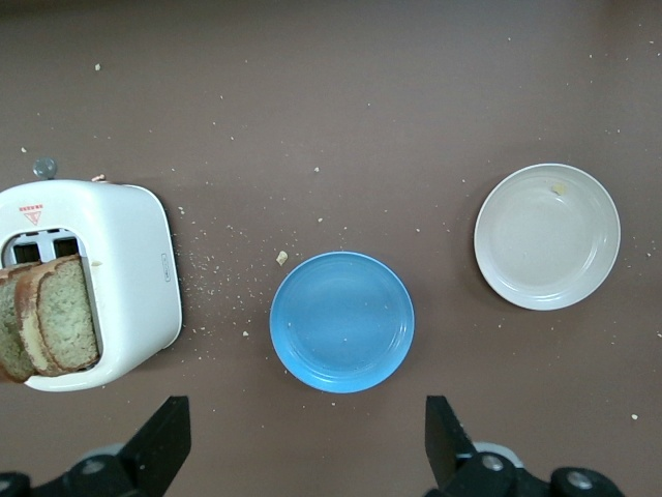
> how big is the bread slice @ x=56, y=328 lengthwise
10.2 centimetres.
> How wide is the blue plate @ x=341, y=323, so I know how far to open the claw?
19.7 centimetres.
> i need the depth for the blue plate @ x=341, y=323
56.7 centimetres.
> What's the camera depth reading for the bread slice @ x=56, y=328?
36.4 centimetres.
